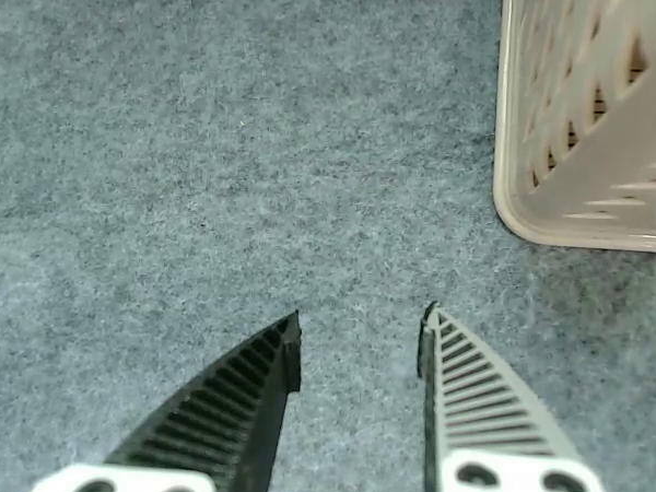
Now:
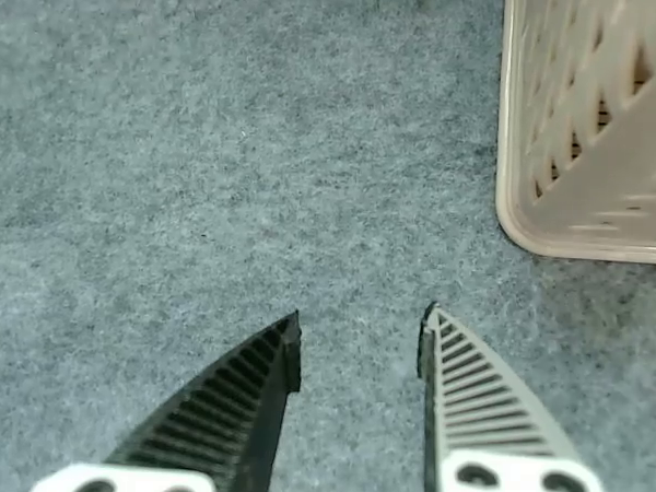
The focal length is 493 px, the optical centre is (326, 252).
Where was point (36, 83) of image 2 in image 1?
[33, 73]
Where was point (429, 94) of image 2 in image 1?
[427, 83]
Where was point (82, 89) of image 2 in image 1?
[79, 78]
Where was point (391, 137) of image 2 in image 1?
[390, 126]
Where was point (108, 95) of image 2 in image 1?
[105, 85]
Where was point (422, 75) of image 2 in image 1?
[420, 64]
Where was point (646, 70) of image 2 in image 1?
[642, 61]
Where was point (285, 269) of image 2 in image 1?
[284, 258]
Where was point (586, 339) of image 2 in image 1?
[581, 326]
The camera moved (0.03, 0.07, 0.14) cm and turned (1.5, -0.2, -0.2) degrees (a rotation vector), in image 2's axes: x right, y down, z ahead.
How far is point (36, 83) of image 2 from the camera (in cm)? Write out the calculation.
Same point in image 1: (33, 73)
Lens distortion: small
With the camera's turn undone = (33, 73) rotated by (-1.5, 0.2, 0.2) degrees = (39, 87)
Disparity in y = 87 - 83 = 4 px, too small to triangulate
Depth by eye ≈ 21.2 cm
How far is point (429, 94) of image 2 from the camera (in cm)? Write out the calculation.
Same point in image 1: (427, 83)
Lens distortion: small
With the camera's turn undone = (427, 83) rotated by (-1.5, 0.2, 0.2) degrees = (428, 98)
Disparity in y = 98 - 94 = 4 px, too small to triangulate
Depth by eye ≈ 19.0 cm
